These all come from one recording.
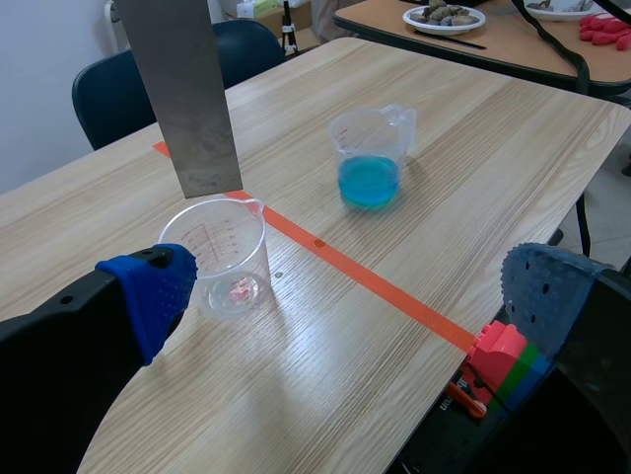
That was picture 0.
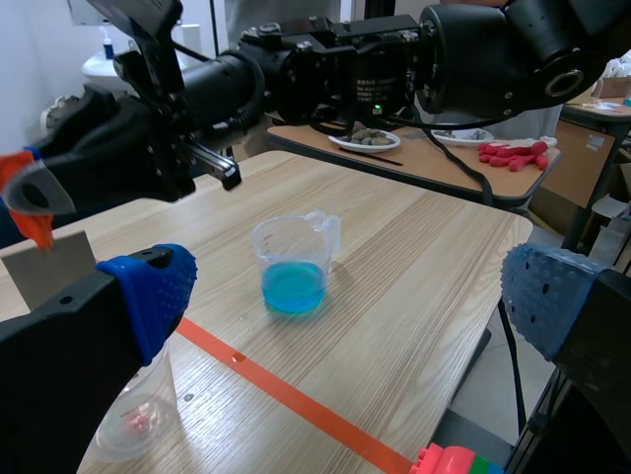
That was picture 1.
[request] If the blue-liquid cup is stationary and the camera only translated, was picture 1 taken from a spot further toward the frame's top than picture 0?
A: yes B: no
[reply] A
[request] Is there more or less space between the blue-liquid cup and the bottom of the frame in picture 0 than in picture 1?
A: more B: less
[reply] A
